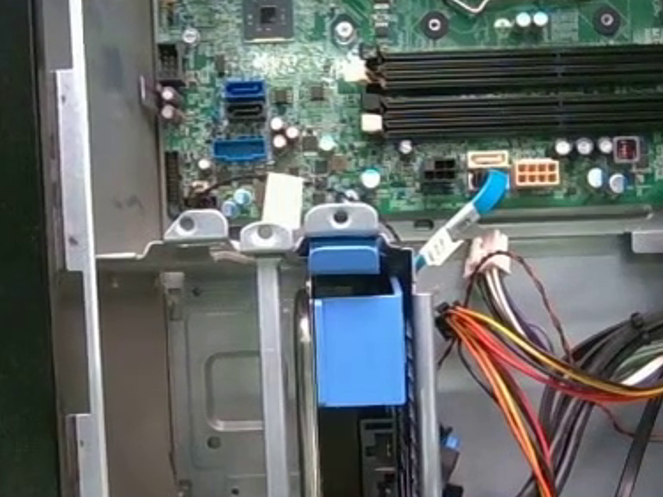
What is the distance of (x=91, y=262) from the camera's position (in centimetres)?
16.2

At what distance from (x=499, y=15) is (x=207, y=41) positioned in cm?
13.0

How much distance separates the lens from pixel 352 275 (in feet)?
0.562

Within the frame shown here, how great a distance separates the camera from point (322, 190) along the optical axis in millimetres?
315

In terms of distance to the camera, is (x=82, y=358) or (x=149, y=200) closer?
(x=82, y=358)

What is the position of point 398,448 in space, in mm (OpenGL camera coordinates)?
(17, -51, -173)

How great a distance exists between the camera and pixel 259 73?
31.8cm

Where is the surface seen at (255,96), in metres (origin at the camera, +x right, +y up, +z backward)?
(-0.033, 0.066, -0.311)

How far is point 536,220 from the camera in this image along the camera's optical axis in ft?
1.054

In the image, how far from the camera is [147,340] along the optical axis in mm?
293

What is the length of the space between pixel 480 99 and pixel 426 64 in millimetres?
28

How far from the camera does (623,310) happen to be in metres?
0.321

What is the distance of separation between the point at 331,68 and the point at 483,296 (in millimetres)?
121

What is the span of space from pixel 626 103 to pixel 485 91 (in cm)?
6.2

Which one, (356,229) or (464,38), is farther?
(464,38)

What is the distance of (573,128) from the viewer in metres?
0.308

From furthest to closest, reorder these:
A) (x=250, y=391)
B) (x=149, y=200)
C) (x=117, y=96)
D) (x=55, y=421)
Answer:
1. (x=250, y=391)
2. (x=149, y=200)
3. (x=117, y=96)
4. (x=55, y=421)
